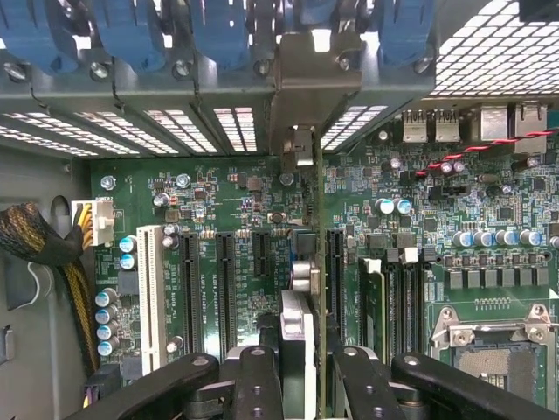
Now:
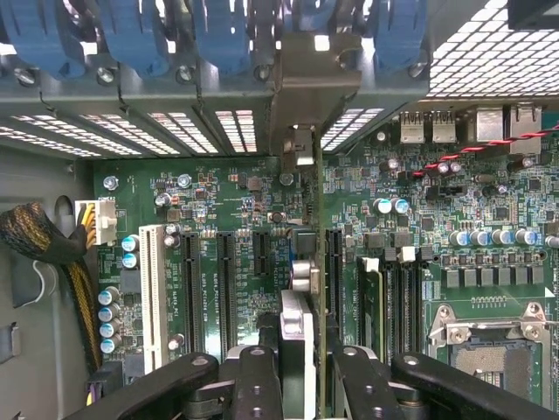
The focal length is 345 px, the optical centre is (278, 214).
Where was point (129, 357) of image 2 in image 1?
[127, 360]
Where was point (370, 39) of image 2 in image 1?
[375, 33]
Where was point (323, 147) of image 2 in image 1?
[324, 146]
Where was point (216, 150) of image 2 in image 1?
[215, 150]
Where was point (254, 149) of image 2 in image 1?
[254, 148]
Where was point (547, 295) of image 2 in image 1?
[551, 296]
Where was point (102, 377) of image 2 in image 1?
[99, 380]
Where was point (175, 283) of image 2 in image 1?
[173, 285]
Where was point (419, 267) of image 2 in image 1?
[422, 268]
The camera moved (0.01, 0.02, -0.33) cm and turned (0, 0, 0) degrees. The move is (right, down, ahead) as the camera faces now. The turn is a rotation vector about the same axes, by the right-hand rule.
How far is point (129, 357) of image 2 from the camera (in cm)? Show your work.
Same point in image 1: (127, 360)
Lens distortion: small
With the camera's turn undone = (127, 360) rotated by (0, 0, 0) degrees = (127, 360)
Disparity in y = 360 - 357 = 3 px, too small to triangulate
Depth by eye ≈ 19.6 cm
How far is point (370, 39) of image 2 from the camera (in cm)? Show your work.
Same point in image 1: (375, 33)
Lens distortion: small
With the camera's turn undone = (375, 33) rotated by (0, 0, 0) degrees = (375, 33)
Disparity in y = 33 - 39 = -6 px, too small to triangulate
Depth by eye ≈ 8.8 cm
